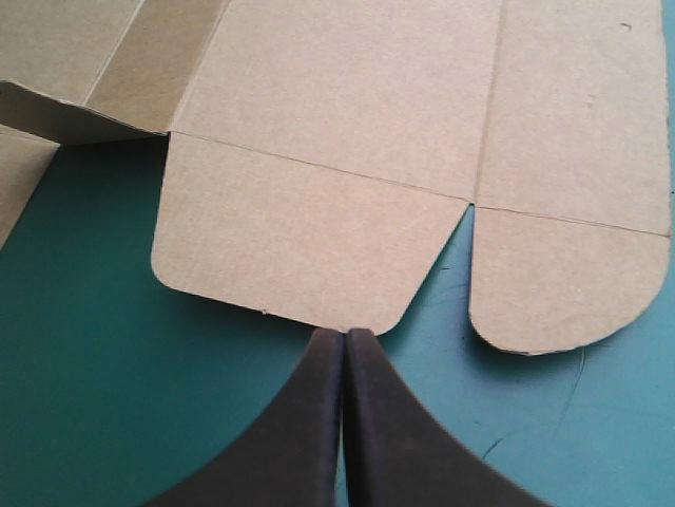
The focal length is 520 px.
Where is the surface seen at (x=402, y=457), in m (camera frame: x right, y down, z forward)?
(0.009, 0.031, 0.070)

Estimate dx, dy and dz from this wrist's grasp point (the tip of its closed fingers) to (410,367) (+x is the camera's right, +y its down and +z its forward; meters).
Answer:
(0.034, 0.033, 0.123)

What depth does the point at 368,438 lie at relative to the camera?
0.076 m

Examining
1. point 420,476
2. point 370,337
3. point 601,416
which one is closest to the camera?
point 420,476

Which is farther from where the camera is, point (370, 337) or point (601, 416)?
point (601, 416)

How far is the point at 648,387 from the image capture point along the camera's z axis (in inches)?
8.87

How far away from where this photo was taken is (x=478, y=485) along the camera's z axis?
64 mm

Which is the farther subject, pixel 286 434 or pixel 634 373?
pixel 634 373

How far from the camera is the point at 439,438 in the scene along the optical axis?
0.076 meters

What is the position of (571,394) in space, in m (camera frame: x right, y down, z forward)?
(0.102, 0.072, 0.228)

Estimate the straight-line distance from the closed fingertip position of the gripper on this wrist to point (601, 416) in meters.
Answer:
0.157

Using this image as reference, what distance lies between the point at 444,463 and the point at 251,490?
0.025m

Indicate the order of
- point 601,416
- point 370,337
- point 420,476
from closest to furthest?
point 420,476 → point 370,337 → point 601,416

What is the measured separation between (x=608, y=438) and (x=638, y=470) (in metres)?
0.015

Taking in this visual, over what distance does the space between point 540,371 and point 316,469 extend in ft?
0.643

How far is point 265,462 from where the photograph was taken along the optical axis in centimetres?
6.8

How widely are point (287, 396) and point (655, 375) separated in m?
0.205

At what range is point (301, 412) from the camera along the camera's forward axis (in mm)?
83

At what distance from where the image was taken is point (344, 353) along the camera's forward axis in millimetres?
104

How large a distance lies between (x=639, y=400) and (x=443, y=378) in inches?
3.21

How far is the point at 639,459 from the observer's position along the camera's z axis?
0.703 feet

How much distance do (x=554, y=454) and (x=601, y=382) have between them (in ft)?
0.124

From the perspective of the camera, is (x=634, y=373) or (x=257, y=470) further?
(x=634, y=373)

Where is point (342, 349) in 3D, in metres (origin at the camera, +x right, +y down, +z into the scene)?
(0.001, 0.024, 0.106)

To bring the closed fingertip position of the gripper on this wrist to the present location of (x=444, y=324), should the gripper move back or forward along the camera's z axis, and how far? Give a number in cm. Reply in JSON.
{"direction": "forward", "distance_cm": 12.9}

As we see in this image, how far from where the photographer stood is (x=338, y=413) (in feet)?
0.304
